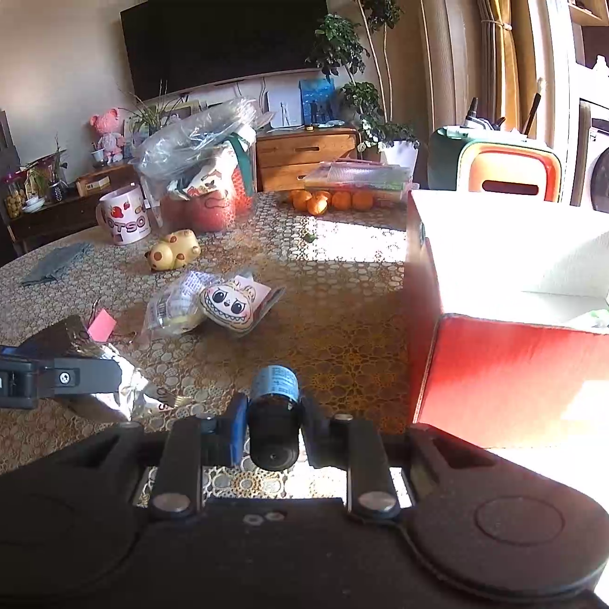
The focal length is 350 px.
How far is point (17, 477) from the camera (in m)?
0.053
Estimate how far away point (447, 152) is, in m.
0.408
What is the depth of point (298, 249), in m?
0.471
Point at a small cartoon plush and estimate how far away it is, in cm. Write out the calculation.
Position in the image: (177, 248)
Edge pixels: (149, 263), (197, 241)
Span in the image = √((197 - 149)² + (263 - 241)²) = 53 px
Real span ≈ 7.2 cm
Depth = focal length × real span / span in the image = 350 × 7.2 / 53 = 47.5 cm
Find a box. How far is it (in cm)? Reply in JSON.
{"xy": [500, 271], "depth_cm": 31.8}
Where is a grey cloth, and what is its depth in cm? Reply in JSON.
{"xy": [55, 265], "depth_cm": 56.4}
